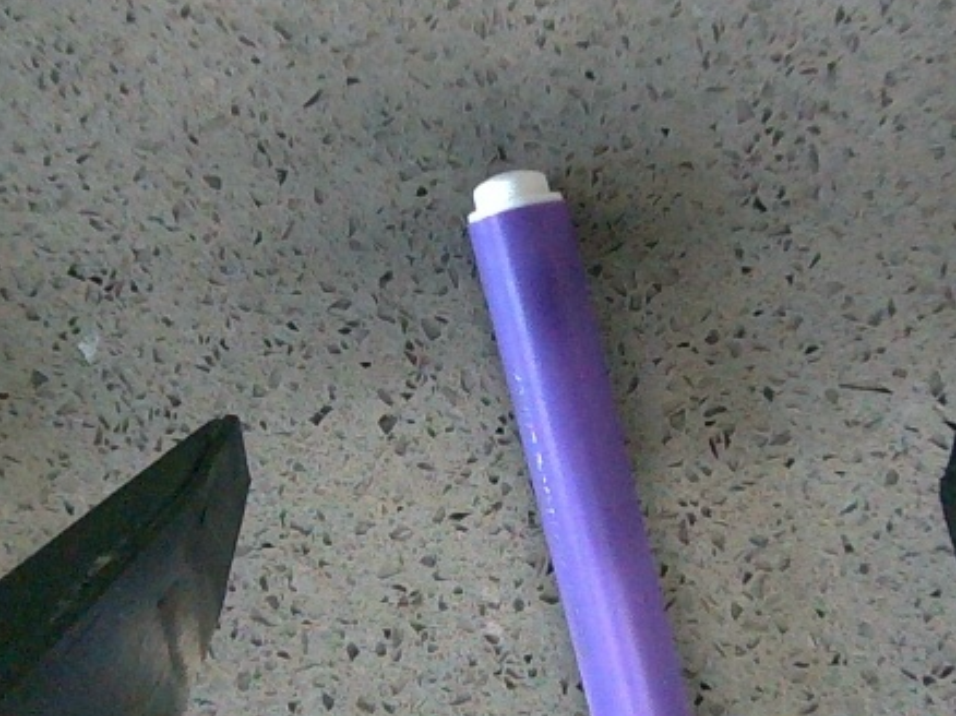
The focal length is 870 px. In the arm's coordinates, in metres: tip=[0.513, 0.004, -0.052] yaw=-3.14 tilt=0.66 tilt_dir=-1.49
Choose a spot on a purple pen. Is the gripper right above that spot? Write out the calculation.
Purple pen: pixel (522, 236)
Where the gripper would land: (573, 441)
Offset right in the picture ≈ -0.008 m
Offset up in the picture ≈ 0.030 m
Picture right, in the arm's axes = (cos(yaw), sin(yaw)) = (cos(-3.14), sin(-3.14)) = (-1.000, -0.002)
Picture up, in the arm's axes = (-sin(yaw), cos(yaw)) = (0.002, -1.000)
Move = offset right · picture right + offset up · picture up = -0.008 · (-1.000, -0.002) + 0.030 · (0.002, -1.000) = (0.008, -0.030) m
Goal = tip + move = (0.513, 0.004) + (0.008, -0.030) = (0.521, -0.026) m
Length of the move = √(0.008² + (-0.030)²) = 0.031 m
Lined up (within 0.02 m)? 0.031 ≥ 0.02, so no
